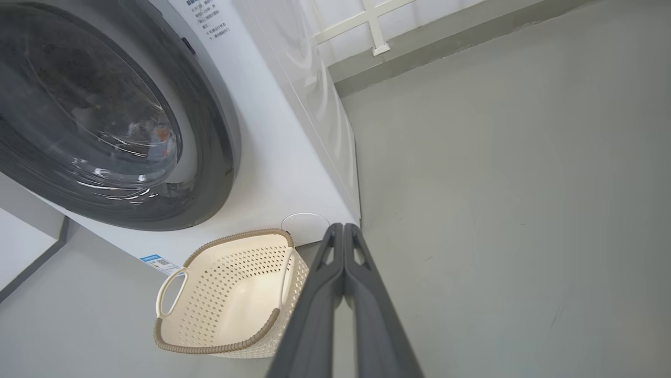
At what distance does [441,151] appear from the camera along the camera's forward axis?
0.624 meters

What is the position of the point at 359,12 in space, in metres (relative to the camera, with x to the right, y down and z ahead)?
(0.094, -0.672, 0.970)

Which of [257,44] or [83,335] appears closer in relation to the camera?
[257,44]

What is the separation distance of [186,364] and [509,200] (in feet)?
2.323

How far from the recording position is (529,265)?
0.371 meters

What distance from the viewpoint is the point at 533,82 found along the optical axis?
0.657 meters

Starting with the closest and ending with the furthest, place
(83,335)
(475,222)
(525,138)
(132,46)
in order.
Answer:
1. (132,46)
2. (475,222)
3. (525,138)
4. (83,335)

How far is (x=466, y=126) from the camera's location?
2.136 feet

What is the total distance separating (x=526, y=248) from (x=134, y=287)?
1023 millimetres

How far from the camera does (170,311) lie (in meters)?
0.480

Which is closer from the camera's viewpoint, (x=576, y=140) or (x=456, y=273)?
(x=456, y=273)

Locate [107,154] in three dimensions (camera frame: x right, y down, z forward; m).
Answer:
(-0.432, -0.064, 0.471)

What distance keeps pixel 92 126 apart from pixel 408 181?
2.102ft

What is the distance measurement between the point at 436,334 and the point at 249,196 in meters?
0.376

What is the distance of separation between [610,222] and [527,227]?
10.7 cm

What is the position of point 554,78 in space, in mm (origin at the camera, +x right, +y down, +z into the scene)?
(562, -280, 632)

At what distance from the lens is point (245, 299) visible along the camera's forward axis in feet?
1.894

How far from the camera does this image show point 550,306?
32.5cm

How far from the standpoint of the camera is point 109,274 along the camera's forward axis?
0.899 m

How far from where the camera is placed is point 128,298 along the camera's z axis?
756mm

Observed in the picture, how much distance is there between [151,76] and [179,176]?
17.0 cm

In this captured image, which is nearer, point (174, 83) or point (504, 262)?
point (174, 83)

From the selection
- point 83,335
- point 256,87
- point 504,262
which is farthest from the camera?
point 83,335
